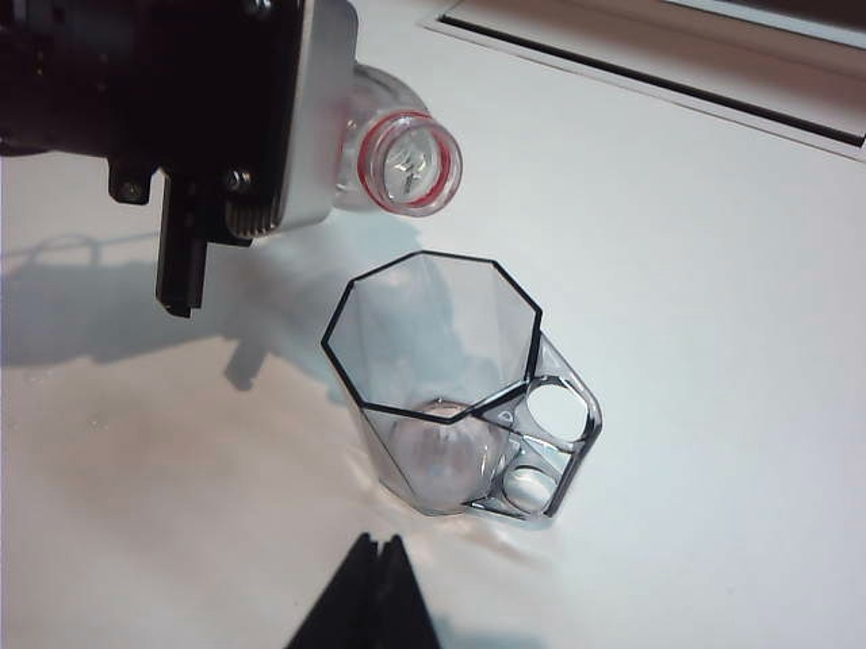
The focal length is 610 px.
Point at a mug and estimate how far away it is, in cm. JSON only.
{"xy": [437, 348], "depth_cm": 28.3}
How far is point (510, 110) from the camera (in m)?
0.49
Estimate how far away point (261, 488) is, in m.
0.29
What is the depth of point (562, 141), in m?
0.46
